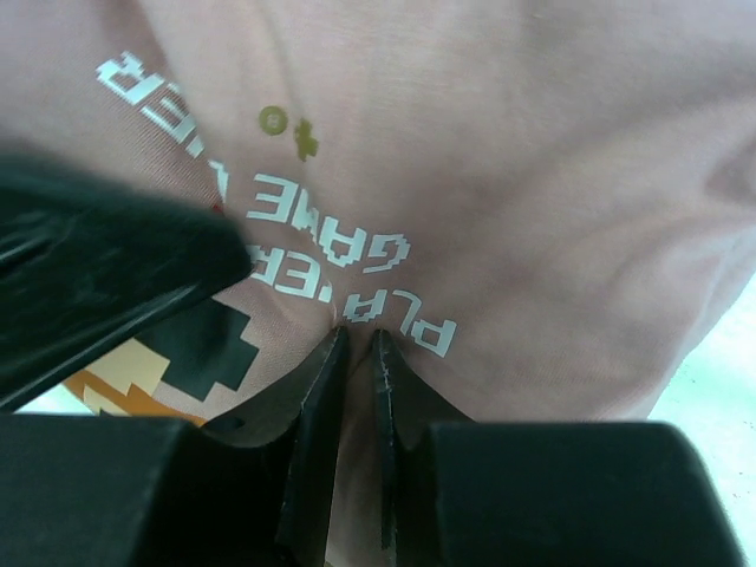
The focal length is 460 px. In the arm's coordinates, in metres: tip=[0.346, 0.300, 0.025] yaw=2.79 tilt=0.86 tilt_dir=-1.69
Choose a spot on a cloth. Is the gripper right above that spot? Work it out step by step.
Cloth: pixel (508, 183)
Going straight down, the gripper lands at: (358, 342)
Error right in the picture ~ 0.045 m
Error up in the picture ~ 0.048 m
Picture right, in the arm's axes = (cos(yaw), sin(yaw)) = (cos(2.79), sin(2.79)) = (-0.939, 0.344)
Picture up, in the arm's axes = (-sin(yaw), cos(yaw)) = (-0.344, -0.939)
Move = error right * picture right + error up * picture up = 0.045 * (-0.939, 0.344) + 0.048 * (-0.344, -0.939) = (-0.059, -0.030) m
New position = tip + move = (0.346, 0.300) + (-0.059, -0.030) = (0.287, 0.270) m
Distance to move = sqrt((-0.059)**2 + (-0.030)**2) = 0.066 m
Lined up (within 0.02 m)? 0.066 >= 0.02, so no
